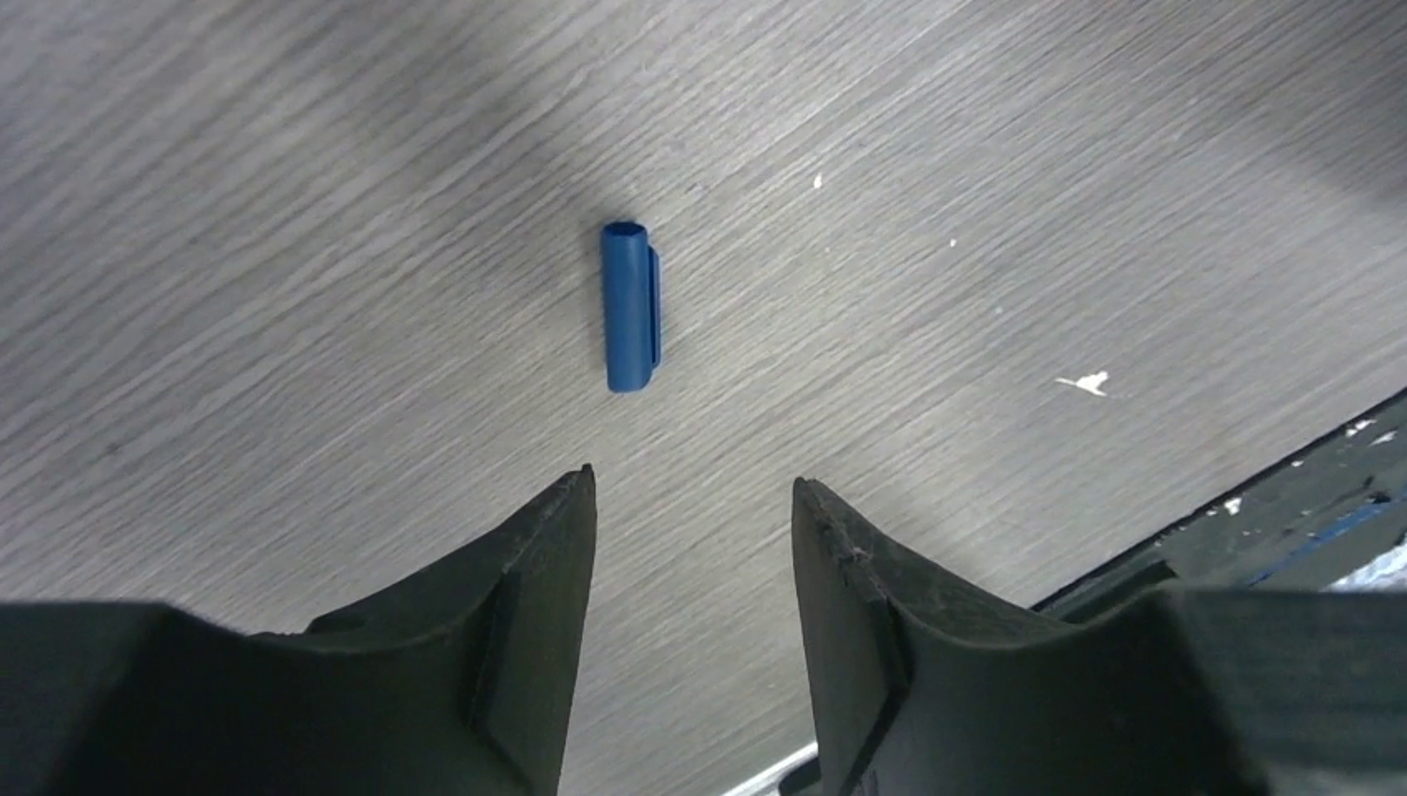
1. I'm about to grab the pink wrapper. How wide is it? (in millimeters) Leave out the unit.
not in frame
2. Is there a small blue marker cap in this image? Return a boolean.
true
